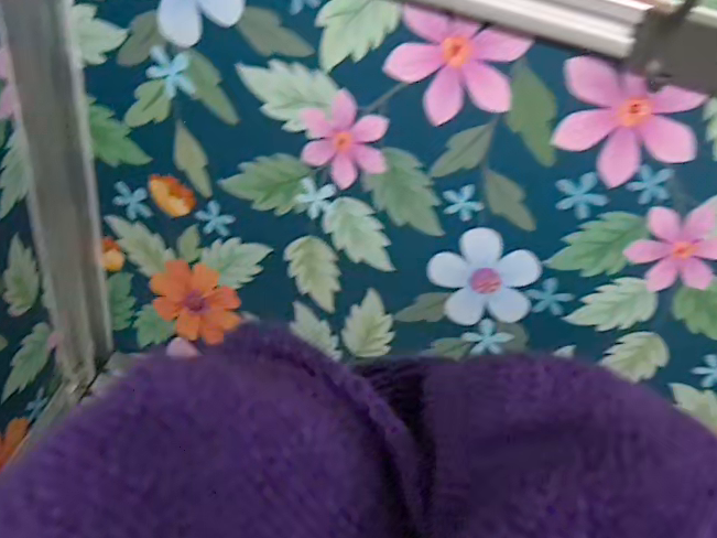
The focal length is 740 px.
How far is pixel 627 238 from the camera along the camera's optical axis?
54.6cm

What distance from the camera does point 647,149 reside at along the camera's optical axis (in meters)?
0.506

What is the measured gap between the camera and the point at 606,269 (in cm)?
56.3

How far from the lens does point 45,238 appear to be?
631 millimetres

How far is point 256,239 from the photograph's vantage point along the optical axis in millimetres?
627

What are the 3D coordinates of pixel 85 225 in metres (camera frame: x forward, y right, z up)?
(0.646, -0.229, 0.030)

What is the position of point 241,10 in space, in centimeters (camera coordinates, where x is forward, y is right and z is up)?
(52.8, -7.8, 16.0)

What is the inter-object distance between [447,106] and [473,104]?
0.058 feet

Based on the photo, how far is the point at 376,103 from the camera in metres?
0.538

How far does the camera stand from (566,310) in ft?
1.937

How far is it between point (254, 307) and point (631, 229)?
1.064ft

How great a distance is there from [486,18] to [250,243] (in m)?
0.266

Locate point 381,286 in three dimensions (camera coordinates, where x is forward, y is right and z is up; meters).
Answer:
(0.622, 0.019, -0.016)

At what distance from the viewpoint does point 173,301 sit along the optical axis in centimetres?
68.5

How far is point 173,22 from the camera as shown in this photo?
0.544 m

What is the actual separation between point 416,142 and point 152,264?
0.266 metres
